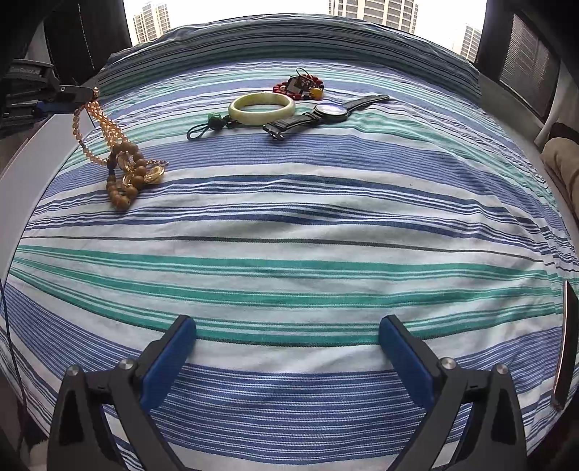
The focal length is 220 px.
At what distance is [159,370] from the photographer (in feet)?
0.229

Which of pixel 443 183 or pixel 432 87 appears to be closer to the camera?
pixel 443 183

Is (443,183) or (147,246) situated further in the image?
(443,183)

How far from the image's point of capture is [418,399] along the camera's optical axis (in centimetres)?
6.3

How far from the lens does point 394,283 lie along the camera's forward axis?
13.2 centimetres

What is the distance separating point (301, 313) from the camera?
12.5 centimetres

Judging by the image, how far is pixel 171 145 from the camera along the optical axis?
216mm

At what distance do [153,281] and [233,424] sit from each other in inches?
4.19

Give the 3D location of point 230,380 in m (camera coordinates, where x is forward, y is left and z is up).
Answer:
(0.104, 0.032, -0.073)

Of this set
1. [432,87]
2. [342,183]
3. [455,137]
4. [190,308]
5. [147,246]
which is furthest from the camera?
[432,87]

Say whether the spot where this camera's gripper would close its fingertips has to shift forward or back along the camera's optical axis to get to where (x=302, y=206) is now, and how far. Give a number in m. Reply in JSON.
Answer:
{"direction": "forward", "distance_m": 0.032}

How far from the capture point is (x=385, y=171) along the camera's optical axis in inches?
7.29

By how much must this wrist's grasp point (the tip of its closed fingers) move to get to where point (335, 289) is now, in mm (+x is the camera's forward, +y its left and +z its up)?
(3, -28, 11)

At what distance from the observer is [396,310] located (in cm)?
12.3

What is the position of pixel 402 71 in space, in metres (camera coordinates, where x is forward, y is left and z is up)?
(0.406, -0.315, 0.483)

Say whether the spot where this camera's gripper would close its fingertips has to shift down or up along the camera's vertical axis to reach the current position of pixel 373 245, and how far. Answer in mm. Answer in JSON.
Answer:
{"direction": "up", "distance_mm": 38}

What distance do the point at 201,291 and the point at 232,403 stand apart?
0.233 feet

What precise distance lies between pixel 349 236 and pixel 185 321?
4.62 inches

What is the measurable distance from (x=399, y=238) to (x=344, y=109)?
0.193 m

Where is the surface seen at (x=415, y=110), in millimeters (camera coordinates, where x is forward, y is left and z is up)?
(272, -211, 227)

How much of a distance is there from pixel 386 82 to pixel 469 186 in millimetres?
314

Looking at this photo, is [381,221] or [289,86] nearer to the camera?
[381,221]

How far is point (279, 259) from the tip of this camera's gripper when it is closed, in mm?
33

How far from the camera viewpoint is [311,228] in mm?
154

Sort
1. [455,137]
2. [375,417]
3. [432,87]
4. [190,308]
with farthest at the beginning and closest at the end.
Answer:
[432,87]
[455,137]
[190,308]
[375,417]

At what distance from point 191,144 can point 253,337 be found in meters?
0.212

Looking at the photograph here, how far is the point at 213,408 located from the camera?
0.095m
